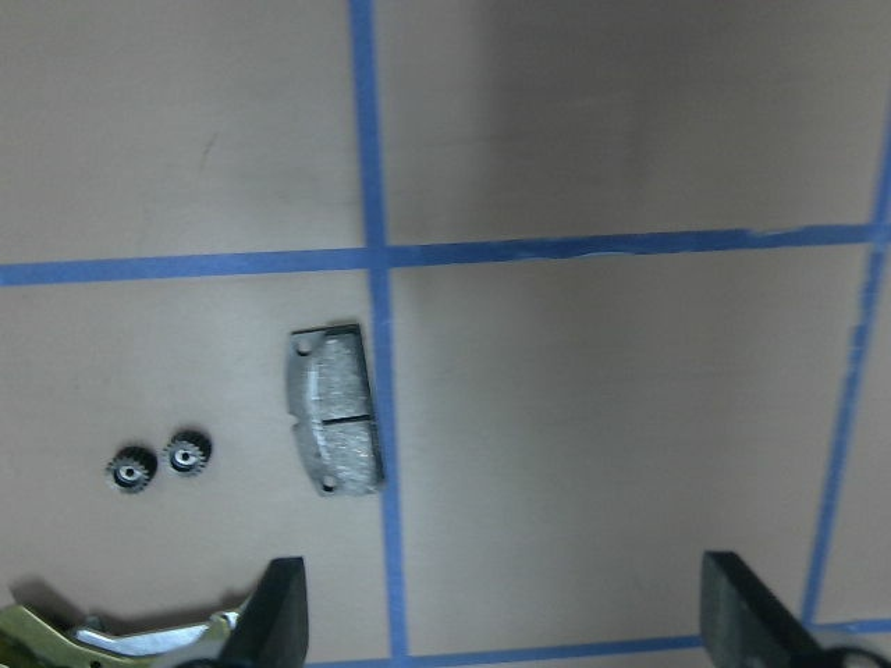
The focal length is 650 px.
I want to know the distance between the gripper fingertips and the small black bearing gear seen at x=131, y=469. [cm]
23.3 cm.
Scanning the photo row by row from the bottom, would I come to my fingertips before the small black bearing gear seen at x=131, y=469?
Yes.
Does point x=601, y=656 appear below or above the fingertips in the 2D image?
Below.
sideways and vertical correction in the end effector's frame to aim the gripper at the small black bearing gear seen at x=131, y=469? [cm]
17.1 cm to the left / 2.7 cm down.
